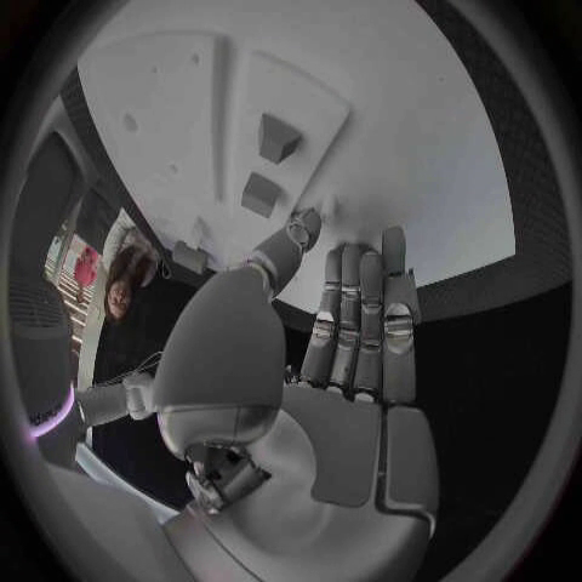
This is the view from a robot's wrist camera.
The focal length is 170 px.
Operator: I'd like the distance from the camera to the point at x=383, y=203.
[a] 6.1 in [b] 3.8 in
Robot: b
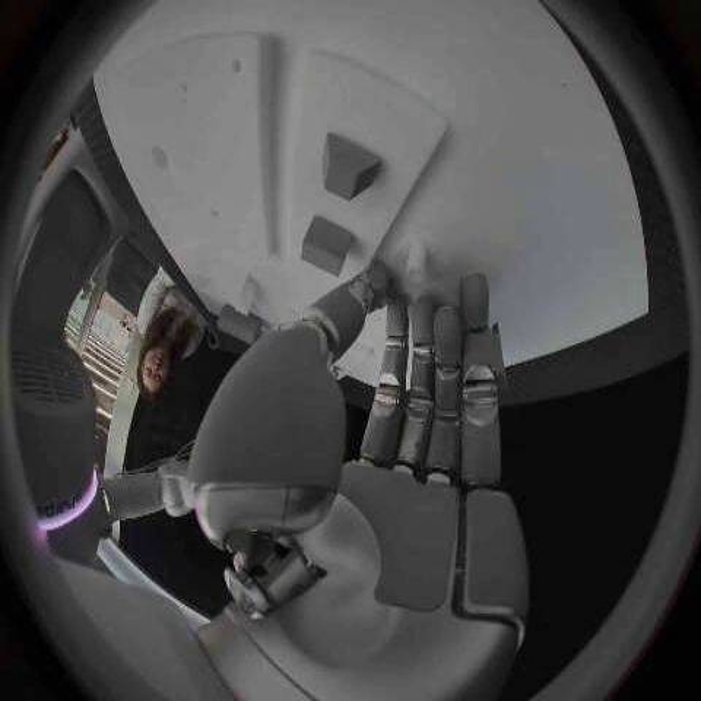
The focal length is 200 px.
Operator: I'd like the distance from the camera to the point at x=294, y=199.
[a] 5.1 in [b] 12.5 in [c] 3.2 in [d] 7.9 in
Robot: c
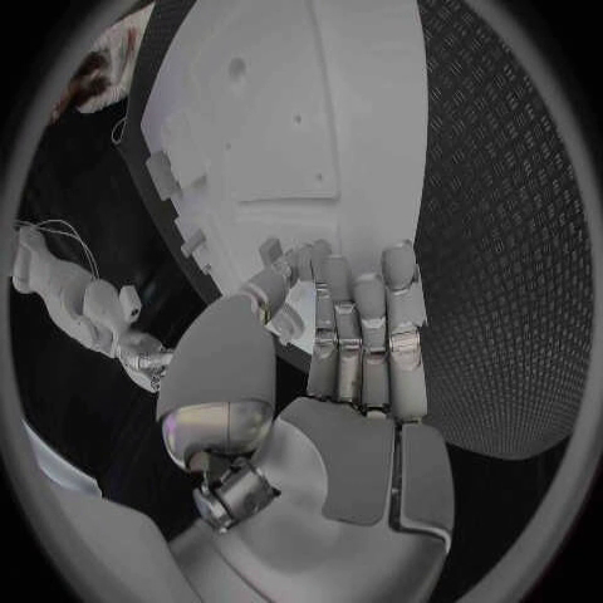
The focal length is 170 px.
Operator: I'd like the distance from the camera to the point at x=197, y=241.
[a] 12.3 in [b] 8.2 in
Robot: b
